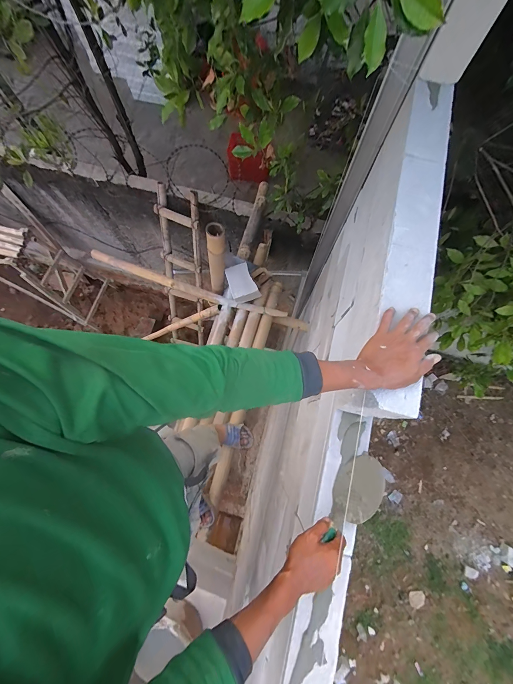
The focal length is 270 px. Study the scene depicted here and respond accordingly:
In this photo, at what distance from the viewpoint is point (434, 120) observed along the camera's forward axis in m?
0.672

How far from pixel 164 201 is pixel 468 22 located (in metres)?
2.033

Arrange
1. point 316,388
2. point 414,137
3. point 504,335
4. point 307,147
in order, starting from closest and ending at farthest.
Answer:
point 316,388
point 414,137
point 504,335
point 307,147

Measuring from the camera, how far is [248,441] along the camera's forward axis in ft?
4.561

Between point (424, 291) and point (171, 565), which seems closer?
point (171, 565)

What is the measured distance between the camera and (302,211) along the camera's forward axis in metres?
1.628

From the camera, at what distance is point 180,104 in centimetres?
102.5

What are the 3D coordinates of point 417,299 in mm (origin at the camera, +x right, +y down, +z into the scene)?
(322, -85, 547)

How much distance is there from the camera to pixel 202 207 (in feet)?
6.593

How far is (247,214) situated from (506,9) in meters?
1.655

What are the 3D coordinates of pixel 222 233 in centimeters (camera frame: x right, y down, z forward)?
(-15.6, -50.2, 126.2)

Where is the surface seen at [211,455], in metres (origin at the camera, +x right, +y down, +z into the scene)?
(-0.121, 0.303, 0.729)

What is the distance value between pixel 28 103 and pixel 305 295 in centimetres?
207.9

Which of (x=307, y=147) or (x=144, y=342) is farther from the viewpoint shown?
(x=307, y=147)

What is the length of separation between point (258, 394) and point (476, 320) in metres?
1.026

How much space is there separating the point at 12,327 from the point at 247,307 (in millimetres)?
1467

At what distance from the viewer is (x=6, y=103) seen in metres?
1.534

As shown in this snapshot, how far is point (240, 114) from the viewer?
3.526 ft

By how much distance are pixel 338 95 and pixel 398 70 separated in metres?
0.658

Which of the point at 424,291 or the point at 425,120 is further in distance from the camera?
the point at 425,120

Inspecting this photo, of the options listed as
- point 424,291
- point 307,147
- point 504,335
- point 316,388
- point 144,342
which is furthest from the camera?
point 307,147

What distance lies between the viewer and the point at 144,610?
1.264 ft

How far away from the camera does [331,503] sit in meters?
0.617
